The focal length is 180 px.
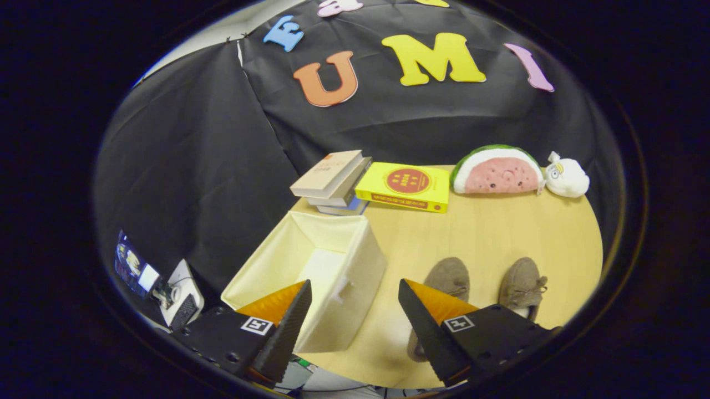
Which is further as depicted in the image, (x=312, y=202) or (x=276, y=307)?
(x=312, y=202)

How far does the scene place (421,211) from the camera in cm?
46.8

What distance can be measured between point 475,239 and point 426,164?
1.687 feet

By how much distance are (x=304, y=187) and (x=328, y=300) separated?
437 mm

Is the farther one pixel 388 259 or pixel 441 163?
pixel 441 163

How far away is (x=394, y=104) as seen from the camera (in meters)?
0.63

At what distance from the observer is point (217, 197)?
721mm

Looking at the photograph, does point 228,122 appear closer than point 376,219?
No

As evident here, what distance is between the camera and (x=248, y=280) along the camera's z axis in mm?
256

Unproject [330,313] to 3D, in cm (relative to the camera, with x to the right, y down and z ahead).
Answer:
(-3.7, 15.8, 17.8)

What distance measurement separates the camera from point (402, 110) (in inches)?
24.95

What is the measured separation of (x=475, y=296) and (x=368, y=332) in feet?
0.69

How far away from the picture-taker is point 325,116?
769 millimetres

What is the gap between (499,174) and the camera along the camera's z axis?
0.37 metres

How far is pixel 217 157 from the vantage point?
68.8 cm

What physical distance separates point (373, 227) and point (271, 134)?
2.930 ft

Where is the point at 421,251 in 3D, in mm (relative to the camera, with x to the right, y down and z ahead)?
(133, 124, 362)
